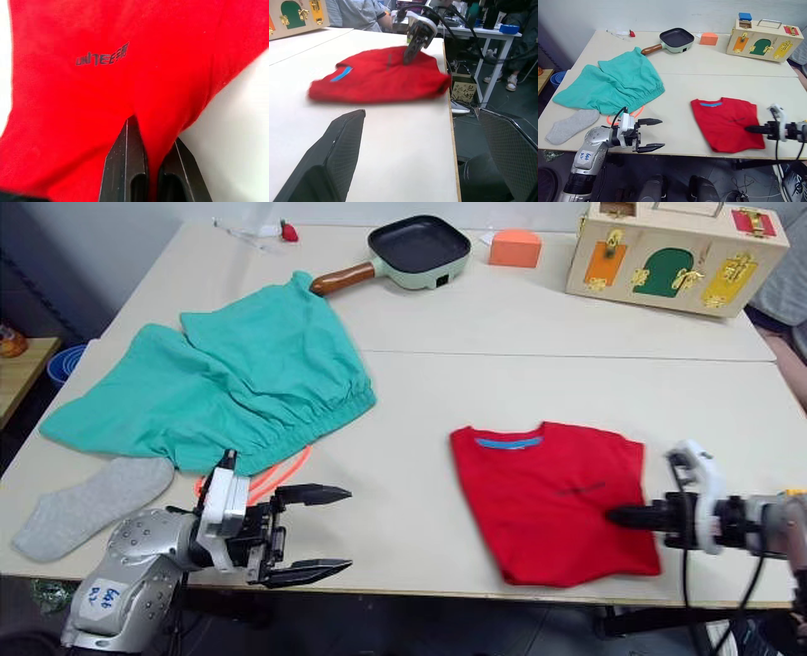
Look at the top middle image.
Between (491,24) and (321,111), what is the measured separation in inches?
52.00

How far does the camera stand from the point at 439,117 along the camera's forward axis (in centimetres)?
24.2

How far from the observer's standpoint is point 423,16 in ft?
1.118

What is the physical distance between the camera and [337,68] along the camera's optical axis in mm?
353

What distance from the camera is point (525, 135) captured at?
0.064 m

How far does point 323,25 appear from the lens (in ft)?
2.105

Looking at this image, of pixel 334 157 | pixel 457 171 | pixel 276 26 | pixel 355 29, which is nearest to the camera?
pixel 334 157

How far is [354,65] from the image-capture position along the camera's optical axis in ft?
1.113

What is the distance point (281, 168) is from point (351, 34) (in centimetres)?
66.7

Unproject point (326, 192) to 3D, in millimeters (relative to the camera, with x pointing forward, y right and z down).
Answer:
(59, -27, 33)

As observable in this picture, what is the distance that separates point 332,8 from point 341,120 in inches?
36.79

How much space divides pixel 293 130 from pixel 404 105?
0.148 meters

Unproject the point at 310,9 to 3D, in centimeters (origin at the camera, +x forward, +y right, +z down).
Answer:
(57.9, -32.3, -31.8)

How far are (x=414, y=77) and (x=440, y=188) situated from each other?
8.11 inches

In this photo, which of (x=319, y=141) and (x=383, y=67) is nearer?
(x=319, y=141)

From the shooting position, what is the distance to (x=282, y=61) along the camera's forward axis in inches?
15.33

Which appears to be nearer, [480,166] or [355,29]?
[480,166]

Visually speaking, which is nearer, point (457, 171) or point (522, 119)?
point (522, 119)

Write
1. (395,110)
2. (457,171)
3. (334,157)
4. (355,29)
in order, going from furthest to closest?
(355,29)
(395,110)
(457,171)
(334,157)

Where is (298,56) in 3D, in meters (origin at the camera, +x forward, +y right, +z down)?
(0.424, -0.269, -0.114)

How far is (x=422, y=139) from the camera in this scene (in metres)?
0.203

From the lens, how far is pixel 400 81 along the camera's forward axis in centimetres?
29.9

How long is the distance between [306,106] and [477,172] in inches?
14.00
